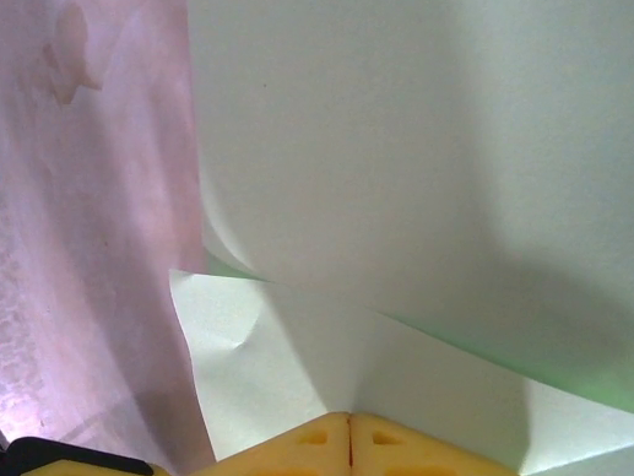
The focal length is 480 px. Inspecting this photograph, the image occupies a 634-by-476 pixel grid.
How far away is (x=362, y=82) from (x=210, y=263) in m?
0.062

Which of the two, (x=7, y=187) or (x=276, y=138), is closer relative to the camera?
(x=276, y=138)

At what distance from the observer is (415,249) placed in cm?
7.5

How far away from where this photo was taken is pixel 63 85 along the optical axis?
0.547ft

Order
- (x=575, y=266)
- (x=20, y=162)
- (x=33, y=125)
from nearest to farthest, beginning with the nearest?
(x=575, y=266), (x=33, y=125), (x=20, y=162)

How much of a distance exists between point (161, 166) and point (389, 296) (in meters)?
0.077

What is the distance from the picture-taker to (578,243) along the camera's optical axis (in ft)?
0.188

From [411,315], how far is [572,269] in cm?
2.7

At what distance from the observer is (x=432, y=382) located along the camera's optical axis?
78 millimetres

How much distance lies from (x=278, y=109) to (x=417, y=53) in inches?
1.25

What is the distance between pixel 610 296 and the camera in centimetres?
5.6

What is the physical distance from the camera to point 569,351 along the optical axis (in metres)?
0.060

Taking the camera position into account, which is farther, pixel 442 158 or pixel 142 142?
pixel 142 142

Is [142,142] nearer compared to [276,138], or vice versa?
[276,138]

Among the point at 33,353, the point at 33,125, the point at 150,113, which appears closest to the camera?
the point at 150,113

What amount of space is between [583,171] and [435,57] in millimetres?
26

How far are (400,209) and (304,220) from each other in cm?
2.3

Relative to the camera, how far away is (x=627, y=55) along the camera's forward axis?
5.1 centimetres

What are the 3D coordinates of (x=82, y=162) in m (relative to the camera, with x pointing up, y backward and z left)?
(0.025, -0.168, 0.079)

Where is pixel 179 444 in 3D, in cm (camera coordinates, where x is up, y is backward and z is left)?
(-6.7, -15.6, 4.4)

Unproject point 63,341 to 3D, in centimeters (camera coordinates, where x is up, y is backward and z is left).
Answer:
(-4.8, -22.9, 11.8)

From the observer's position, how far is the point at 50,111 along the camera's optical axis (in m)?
0.180

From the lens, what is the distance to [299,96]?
0.088 meters
